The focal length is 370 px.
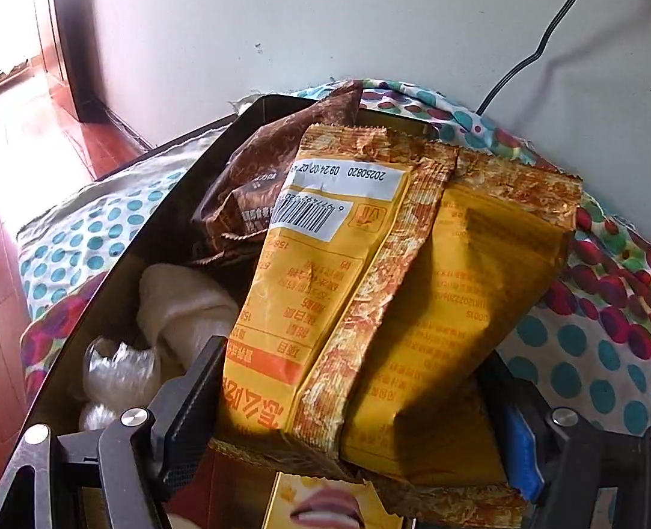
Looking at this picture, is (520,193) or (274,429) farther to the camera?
(520,193)

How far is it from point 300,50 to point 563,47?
15.06 inches

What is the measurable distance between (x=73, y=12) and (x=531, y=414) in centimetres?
219.9

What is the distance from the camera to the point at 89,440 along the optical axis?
2.68 inches

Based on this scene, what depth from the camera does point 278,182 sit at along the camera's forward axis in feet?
0.53

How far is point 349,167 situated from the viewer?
0.12 meters

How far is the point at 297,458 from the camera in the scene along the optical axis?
0.284 ft

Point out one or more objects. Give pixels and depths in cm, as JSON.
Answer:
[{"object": "flat yellow-and-orange foil snack packet", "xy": [398, 306], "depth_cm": 8.9}, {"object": "brown crinkled foil bag", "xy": [254, 192], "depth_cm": 16.1}]

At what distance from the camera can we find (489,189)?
0.11 metres

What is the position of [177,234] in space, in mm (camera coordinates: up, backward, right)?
(16, -196, -83)

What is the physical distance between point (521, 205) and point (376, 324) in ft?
0.22

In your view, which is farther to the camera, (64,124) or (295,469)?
(64,124)

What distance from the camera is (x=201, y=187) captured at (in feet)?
0.72

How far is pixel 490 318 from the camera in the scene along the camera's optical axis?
0.09 m

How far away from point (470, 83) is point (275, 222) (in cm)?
35.6

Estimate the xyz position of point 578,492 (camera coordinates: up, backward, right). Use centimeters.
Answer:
(-4.3, -4.6, 4.5)

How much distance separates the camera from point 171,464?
0.07 m

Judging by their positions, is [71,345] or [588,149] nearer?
[71,345]
